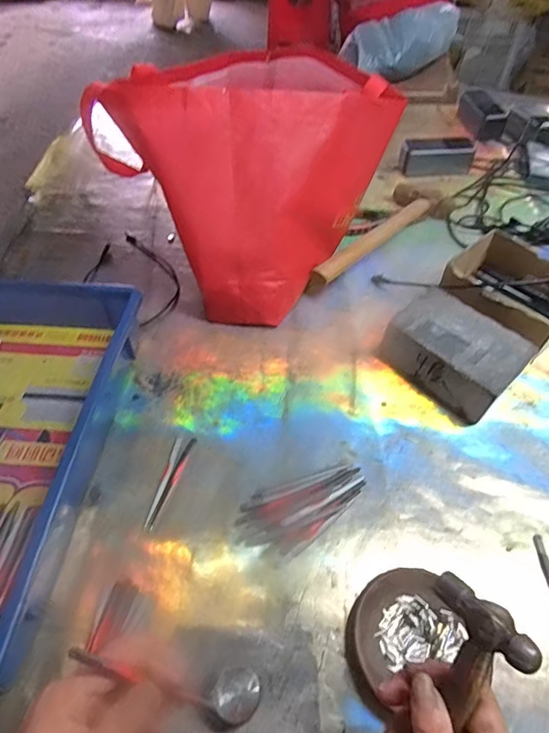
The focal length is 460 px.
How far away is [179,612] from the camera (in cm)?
42.1

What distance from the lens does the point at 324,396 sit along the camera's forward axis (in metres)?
0.562

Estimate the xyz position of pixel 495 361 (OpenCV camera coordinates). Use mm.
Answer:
(249, -6, 521)

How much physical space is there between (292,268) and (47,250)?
0.417m

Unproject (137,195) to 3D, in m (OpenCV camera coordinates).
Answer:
(-0.243, -0.303, 0.820)

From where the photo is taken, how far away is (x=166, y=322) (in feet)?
2.121

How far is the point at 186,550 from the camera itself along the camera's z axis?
453mm

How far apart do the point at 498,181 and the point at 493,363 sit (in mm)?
521

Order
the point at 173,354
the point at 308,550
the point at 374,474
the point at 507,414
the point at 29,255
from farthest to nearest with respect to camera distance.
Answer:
the point at 29,255 > the point at 173,354 > the point at 507,414 > the point at 374,474 > the point at 308,550

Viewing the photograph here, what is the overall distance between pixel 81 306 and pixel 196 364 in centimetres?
17.3

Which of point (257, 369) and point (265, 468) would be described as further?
point (257, 369)

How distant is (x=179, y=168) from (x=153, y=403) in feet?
0.917

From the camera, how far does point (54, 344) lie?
612 mm

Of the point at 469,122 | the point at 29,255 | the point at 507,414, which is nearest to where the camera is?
the point at 507,414

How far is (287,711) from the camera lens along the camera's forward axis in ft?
1.127

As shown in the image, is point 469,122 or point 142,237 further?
point 469,122

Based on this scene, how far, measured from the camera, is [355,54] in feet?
4.804

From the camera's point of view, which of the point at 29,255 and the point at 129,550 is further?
the point at 29,255

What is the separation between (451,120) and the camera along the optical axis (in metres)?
1.017

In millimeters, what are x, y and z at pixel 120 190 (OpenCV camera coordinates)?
(-279, -318, 833)

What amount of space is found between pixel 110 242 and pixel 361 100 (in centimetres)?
43.2

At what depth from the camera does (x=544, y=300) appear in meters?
0.635

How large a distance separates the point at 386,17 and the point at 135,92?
1377mm
